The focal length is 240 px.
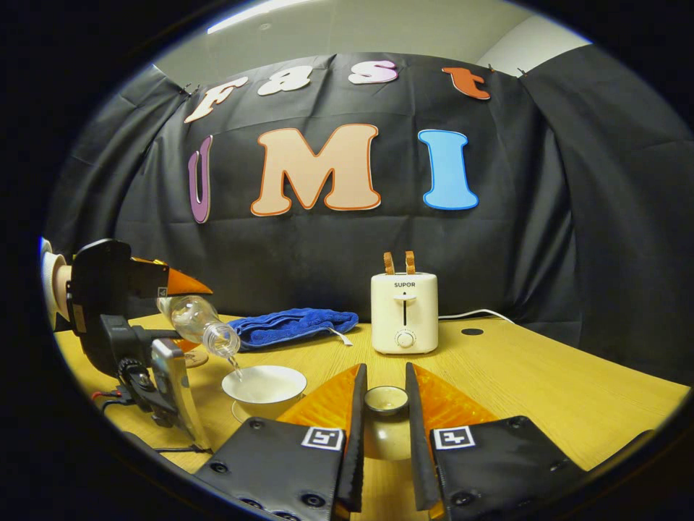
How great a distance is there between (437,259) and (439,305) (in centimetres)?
16.2

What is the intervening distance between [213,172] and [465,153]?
2.944ft

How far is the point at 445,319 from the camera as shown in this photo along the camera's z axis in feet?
2.14

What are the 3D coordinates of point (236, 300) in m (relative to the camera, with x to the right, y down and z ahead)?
(-0.391, 0.152, 0.740)

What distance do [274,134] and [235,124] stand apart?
24.1cm

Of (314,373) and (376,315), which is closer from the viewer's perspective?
(314,373)

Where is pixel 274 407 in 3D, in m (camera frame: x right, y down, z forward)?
(-0.075, 0.151, 0.168)

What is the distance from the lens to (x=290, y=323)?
0.57m

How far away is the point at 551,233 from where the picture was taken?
20.26 inches

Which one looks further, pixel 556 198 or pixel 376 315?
pixel 556 198

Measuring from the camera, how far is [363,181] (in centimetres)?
67.0

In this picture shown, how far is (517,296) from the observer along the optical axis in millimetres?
572

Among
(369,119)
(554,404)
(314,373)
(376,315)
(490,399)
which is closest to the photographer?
(554,404)

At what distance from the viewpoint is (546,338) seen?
13.78 inches

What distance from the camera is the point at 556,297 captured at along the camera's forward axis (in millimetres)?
505

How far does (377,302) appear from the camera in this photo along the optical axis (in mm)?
442

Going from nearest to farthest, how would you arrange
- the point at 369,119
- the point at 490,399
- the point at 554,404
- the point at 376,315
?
the point at 554,404
the point at 490,399
the point at 376,315
the point at 369,119

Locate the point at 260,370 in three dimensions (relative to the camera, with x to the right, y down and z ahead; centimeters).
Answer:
(-10.8, 14.4, 23.4)

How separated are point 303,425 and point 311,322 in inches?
20.66

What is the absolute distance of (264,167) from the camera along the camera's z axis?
2.262ft

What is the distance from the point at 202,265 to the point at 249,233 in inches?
9.73

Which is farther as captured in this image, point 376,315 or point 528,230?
point 528,230

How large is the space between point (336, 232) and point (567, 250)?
75.2 centimetres
